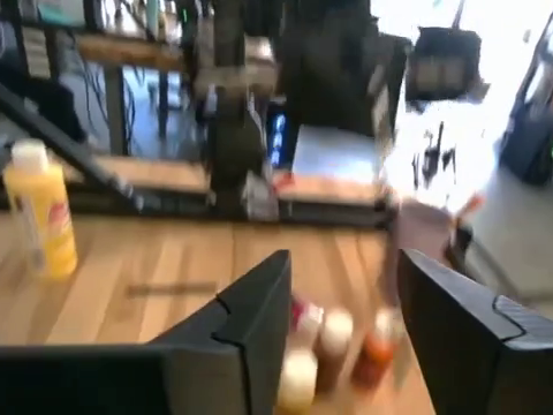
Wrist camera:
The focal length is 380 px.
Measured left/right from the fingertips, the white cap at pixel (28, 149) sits 11.9 inches left.
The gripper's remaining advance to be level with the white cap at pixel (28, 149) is 10.7 inches.
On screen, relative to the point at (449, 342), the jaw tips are higher.
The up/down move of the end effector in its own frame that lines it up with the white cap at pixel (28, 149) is 1.0 inches down.
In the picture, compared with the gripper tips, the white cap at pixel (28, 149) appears higher.
